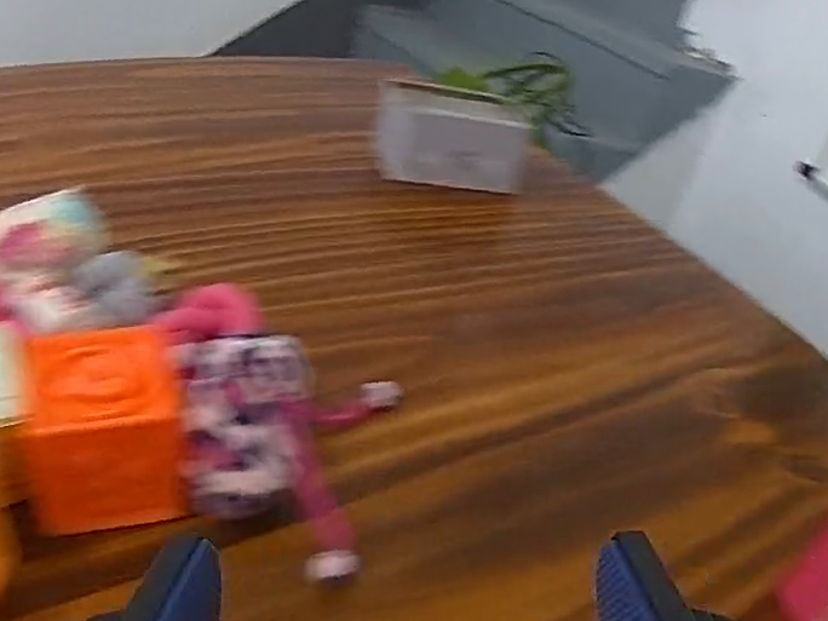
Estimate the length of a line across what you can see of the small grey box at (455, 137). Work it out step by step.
Physical size ≈ 12.1 cm
Edge pixels: (375, 127), (530, 148)
Size in pixels = √((530 − 375)² + (148 − 127)²) = 156 px
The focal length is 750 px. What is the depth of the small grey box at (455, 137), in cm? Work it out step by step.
Distance = focal length × physical size / size in pixels = 750 × 12.1 / 156 = 58.2 cm
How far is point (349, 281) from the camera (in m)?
0.427
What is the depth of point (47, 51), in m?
1.597
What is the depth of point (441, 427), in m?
0.339
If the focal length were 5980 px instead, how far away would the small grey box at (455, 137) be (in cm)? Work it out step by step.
Distance = focal length × physical size / size in pixels = 5980 × 12.1 / 156 = 463.8 cm
